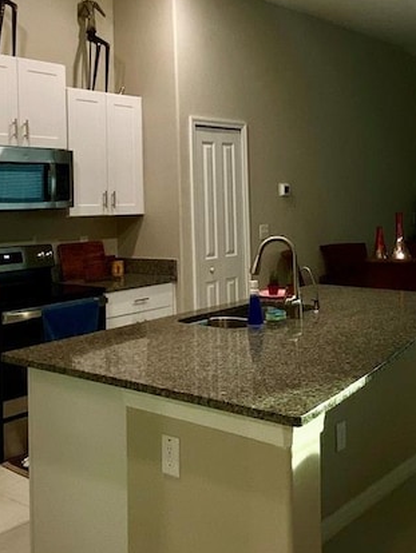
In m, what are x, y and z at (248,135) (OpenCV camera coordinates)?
(0.33, -1.15, 5.37)

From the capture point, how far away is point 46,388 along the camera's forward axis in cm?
256

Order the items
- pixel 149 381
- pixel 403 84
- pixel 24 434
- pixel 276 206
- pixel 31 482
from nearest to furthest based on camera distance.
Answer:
pixel 149 381 → pixel 31 482 → pixel 24 434 → pixel 276 206 → pixel 403 84

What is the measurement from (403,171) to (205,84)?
357cm

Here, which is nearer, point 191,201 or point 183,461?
point 183,461

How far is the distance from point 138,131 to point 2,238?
1222 mm

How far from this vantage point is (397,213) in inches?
294

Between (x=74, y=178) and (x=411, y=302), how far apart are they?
2.29 meters

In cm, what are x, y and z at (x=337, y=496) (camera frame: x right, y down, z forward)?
(58, 96, 310)

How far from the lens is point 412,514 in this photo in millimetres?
3190

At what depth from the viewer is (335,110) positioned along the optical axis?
21.2ft

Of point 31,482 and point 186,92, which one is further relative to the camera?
point 186,92

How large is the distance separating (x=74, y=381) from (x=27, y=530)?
1.08 m

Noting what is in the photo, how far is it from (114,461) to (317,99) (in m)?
4.66

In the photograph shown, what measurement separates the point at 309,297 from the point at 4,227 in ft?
6.70

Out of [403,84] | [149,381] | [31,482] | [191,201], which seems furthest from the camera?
[403,84]

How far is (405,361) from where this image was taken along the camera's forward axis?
3.54 m

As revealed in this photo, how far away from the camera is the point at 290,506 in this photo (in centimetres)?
188

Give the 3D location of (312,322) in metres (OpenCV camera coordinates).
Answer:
(0.46, 0.19, 2.96)

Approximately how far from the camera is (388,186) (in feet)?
24.3

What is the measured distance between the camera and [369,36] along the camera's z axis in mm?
6900

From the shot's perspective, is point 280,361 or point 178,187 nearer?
point 280,361

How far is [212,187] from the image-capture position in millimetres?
5046
